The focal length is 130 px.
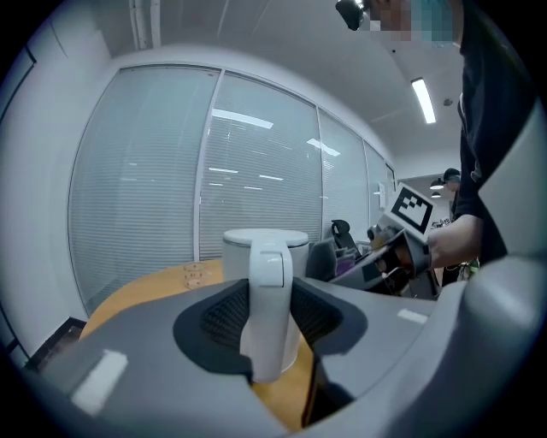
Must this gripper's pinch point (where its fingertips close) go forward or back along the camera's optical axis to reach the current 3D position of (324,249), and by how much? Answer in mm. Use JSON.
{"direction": "forward", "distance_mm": 48}

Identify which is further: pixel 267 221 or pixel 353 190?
pixel 353 190

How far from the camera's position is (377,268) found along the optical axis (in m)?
0.123

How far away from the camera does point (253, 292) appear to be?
98 mm

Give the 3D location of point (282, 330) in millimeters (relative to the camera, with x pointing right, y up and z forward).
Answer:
(9, -106, 98)

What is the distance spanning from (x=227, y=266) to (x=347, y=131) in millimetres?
2206

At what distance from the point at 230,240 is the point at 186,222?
2.494ft

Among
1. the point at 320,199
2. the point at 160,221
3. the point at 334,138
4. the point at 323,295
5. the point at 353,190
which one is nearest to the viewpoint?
the point at 323,295

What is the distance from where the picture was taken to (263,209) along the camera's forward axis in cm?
95.9

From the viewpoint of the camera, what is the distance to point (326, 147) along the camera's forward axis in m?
1.274

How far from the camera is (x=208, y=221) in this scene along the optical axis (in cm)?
78.8

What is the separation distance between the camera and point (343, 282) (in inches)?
5.34

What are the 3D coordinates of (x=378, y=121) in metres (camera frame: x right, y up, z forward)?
(2.368, 2.141, 2.004)

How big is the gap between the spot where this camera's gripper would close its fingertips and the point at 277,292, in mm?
16

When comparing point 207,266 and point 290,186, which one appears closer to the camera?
point 207,266

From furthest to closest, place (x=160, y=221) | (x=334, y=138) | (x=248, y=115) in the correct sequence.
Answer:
(x=334, y=138), (x=248, y=115), (x=160, y=221)

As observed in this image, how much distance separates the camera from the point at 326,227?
1.263 m

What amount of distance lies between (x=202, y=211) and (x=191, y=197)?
114mm

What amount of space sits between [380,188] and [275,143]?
7.316 ft

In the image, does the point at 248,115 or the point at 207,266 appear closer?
the point at 207,266

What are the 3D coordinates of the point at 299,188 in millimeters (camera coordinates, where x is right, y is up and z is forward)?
(238, 252, 1108)

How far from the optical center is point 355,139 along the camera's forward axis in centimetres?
160.7

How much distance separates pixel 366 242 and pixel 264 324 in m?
1.818

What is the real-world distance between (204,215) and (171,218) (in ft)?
0.696

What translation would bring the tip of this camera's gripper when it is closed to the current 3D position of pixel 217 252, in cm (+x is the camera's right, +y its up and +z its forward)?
(-37.9, -18.7, 70.4)

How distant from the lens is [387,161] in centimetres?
222.4

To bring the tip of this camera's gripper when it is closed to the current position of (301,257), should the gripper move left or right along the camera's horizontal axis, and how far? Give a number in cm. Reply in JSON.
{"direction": "right", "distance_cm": 2.8}
